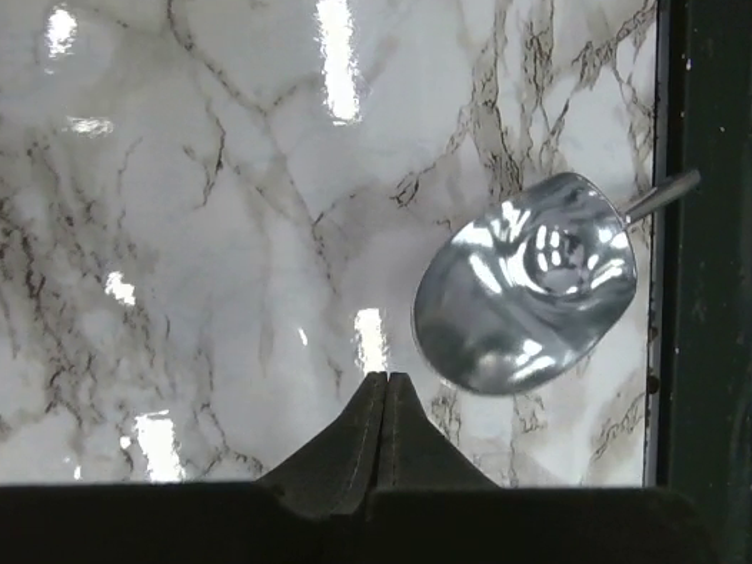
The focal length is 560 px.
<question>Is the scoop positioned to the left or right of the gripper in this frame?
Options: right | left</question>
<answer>right</answer>
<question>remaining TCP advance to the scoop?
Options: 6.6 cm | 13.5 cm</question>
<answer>6.6 cm</answer>
